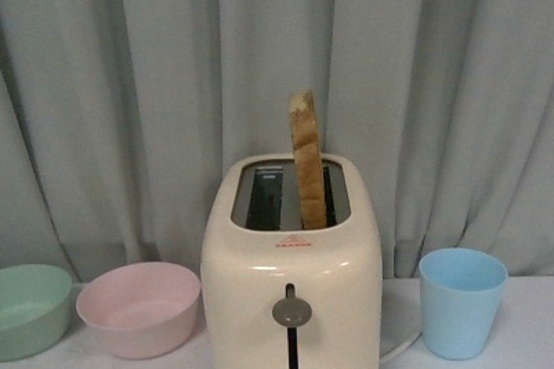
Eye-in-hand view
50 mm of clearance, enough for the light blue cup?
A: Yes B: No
B
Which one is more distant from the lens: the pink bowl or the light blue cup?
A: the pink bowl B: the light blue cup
A
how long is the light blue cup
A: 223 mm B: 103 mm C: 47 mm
B
